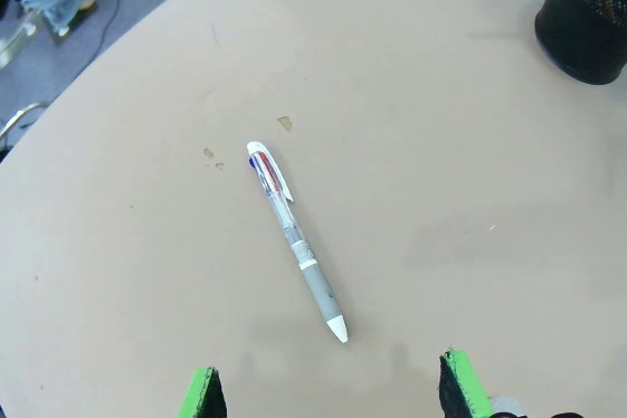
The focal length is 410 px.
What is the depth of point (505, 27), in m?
0.245
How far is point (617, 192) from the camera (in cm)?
22.1
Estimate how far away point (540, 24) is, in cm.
22.8
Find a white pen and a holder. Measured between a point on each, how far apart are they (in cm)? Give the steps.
White pen: at (296, 240), depth ~ 24.8 cm
Holder: at (604, 31), depth ~ 17.2 cm
Offset across the image ~ 22.7 cm
Depth offset = 24.8 - 17.2 = 7.6 cm
Total distance = sqrt(offset across the image**2 + depth offset**2) = sqrt(22.7**2 + 7.6**2) = 23.9 cm
